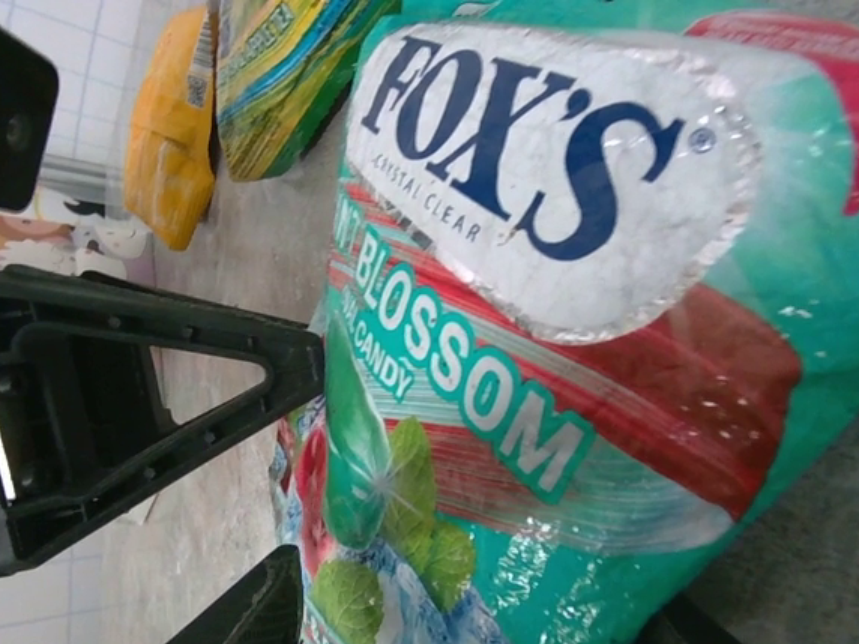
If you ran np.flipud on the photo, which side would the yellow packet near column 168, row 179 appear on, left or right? left
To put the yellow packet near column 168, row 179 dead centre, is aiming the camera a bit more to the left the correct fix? yes
